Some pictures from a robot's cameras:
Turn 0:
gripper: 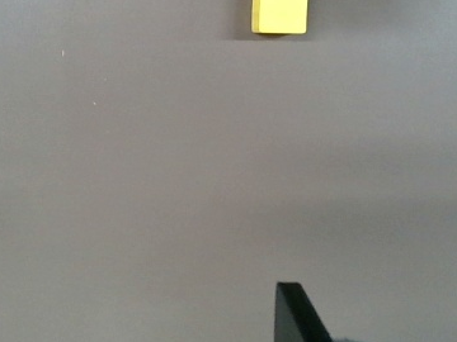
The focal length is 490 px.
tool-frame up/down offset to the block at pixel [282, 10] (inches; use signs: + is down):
-5.0
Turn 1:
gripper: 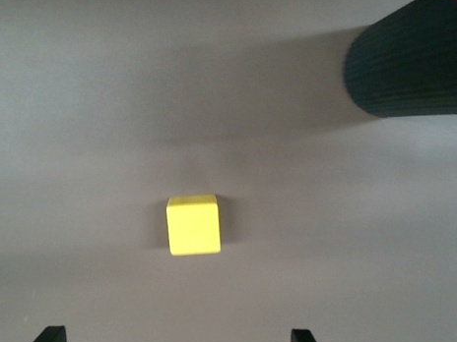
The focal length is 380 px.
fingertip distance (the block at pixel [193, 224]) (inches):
8.2
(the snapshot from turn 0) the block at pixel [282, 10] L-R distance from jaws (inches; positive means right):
5.2
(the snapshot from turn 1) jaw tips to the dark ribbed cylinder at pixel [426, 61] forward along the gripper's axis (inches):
4.1
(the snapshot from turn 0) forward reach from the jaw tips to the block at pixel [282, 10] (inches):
14.2
